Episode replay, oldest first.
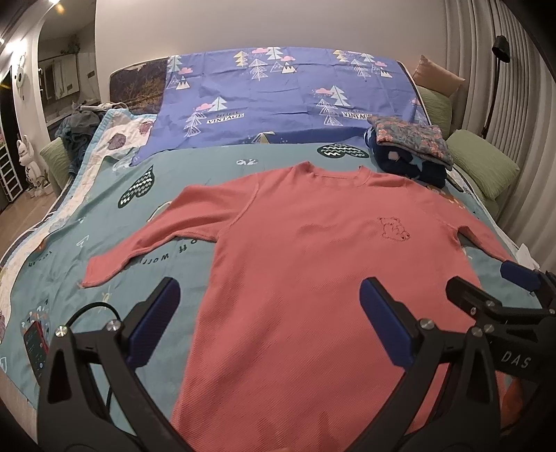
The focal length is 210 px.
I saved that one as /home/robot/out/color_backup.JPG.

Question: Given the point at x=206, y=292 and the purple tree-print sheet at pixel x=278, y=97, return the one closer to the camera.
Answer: That's the point at x=206, y=292.

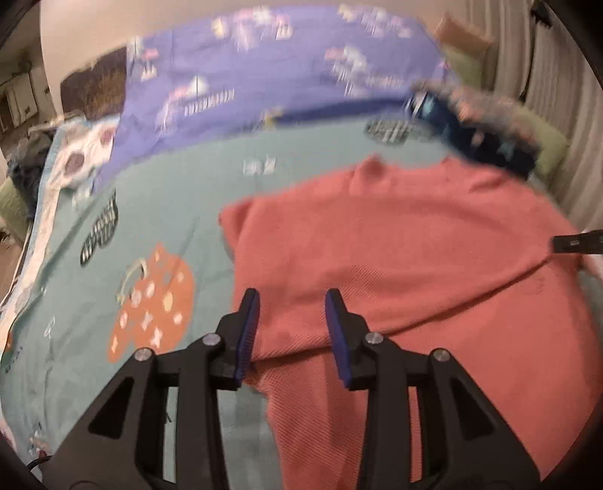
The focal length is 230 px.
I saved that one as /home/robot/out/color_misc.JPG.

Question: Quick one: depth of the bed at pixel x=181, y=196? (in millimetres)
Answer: The bed at pixel x=181, y=196 sits about 276 mm away.

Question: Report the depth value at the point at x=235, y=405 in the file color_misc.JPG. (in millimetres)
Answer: Around 108 mm.

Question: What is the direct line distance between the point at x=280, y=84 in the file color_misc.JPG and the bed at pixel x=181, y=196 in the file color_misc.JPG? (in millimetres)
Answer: My estimate is 532 mm.

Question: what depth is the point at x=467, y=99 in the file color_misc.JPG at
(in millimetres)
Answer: 230 mm.

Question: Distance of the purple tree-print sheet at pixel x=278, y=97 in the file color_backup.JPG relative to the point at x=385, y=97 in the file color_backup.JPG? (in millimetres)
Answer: About 596 mm apart.

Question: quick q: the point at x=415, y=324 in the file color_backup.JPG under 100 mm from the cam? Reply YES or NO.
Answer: YES.

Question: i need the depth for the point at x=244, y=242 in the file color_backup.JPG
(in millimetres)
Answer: 261 mm or so.

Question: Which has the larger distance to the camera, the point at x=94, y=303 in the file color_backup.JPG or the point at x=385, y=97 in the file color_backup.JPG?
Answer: The point at x=385, y=97 in the file color_backup.JPG, it's more distant.

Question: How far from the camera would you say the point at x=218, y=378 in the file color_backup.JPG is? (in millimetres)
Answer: Somewhere near 138 mm.

